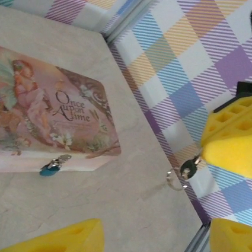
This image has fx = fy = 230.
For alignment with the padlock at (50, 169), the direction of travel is left.
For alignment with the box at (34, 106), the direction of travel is left.
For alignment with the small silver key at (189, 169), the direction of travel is right.
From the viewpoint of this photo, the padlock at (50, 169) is 381 mm away.
